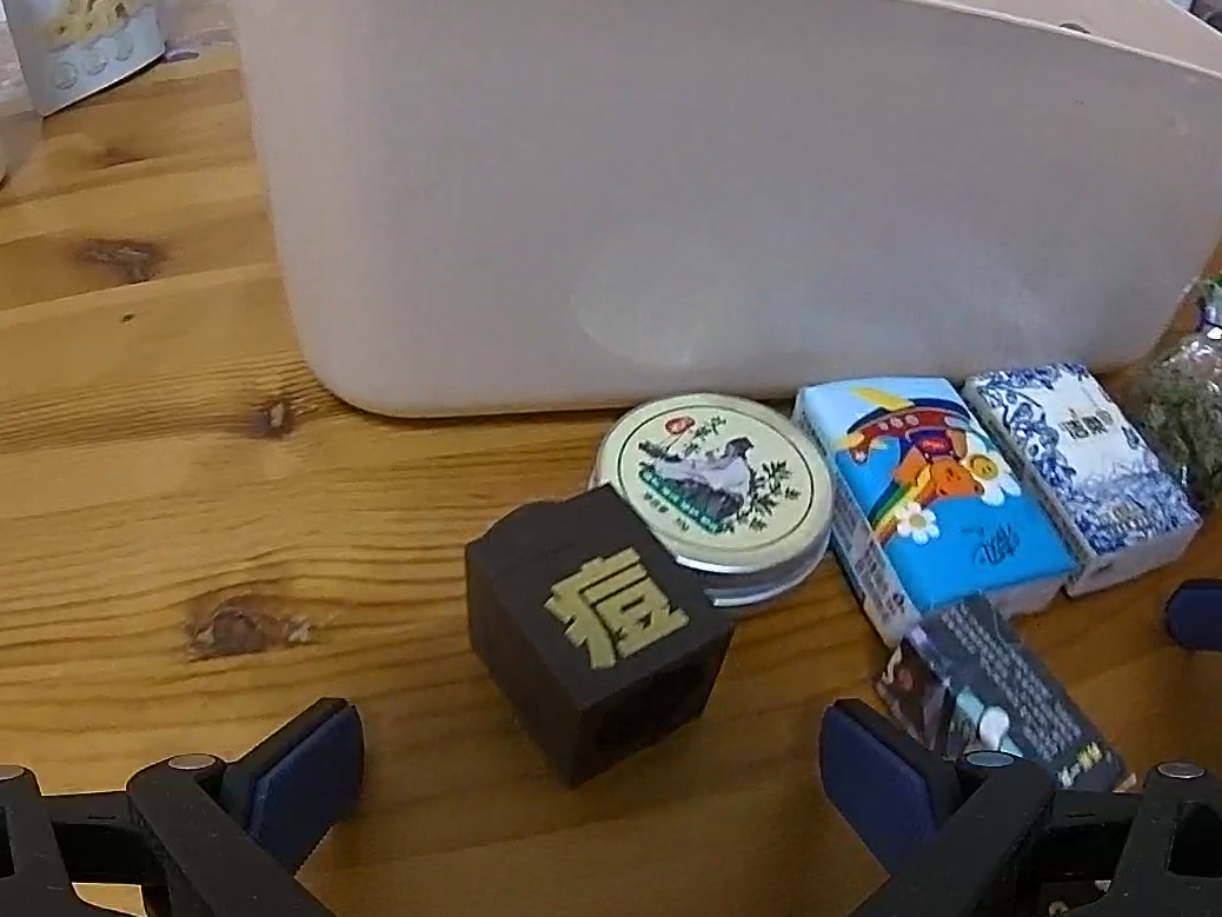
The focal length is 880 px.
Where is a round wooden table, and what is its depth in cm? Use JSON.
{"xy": [6, 496], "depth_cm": 19.1}
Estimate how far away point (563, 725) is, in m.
0.14
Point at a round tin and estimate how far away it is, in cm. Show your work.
Position in the image: (715, 486)
Opposite edges: (641, 405), (814, 568)
Size in the image = √((814 - 641)² + (568 - 405)²) = 238 px
Actual size ≈ 5.3 cm
Depth = focal length · actual size / size in the image = 880 · 5.3 / 238 = 19.6 cm
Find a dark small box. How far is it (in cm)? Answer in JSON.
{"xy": [997, 696], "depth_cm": 15.1}
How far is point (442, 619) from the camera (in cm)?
18.1
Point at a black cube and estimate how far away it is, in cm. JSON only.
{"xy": [596, 632], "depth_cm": 14.6}
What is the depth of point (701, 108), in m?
0.15
